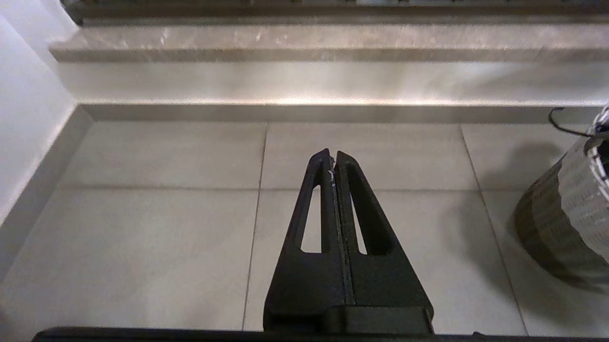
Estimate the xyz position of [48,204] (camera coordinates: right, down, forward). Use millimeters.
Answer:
(-674, 89, 814)

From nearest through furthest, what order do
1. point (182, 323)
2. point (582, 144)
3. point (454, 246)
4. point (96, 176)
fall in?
point (582, 144), point (182, 323), point (454, 246), point (96, 176)

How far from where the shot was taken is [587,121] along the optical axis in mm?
892

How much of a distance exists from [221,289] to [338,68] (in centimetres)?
59.8

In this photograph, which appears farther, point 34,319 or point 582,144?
point 34,319

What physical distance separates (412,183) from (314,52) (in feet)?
1.359

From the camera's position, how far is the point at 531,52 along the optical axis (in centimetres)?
71.1

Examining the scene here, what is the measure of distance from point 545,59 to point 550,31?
68mm

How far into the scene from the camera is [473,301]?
0.657 metres

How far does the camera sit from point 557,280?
2.207 ft

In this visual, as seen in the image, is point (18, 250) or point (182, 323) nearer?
point (182, 323)

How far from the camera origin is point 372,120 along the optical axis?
920 millimetres

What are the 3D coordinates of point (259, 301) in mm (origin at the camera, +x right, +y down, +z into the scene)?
(-96, 278, 664)

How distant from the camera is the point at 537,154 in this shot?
85.2 centimetres

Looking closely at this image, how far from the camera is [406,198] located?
79.6 centimetres

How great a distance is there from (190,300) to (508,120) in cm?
97.5

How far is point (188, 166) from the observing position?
86.2 centimetres

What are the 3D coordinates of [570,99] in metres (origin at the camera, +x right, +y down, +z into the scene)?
(0.728, -0.198, 0.843)

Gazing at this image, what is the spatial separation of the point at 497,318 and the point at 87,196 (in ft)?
3.358

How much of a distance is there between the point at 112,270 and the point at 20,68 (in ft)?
1.746

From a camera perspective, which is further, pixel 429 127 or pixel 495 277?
pixel 429 127

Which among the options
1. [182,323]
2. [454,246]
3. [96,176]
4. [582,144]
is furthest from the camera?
[96,176]

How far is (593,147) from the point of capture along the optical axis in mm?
480
